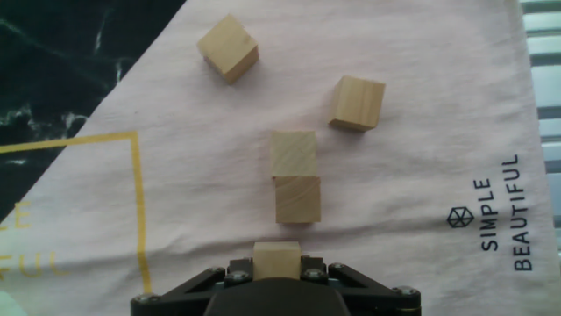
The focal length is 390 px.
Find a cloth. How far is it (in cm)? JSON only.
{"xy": [404, 171], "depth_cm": 28.9}
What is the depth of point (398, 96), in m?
0.29
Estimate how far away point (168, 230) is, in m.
0.28
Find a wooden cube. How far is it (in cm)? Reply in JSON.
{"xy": [296, 189], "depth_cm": 26.0}
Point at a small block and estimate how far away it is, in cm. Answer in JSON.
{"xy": [293, 144], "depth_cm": 26.1}
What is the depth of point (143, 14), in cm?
29.5
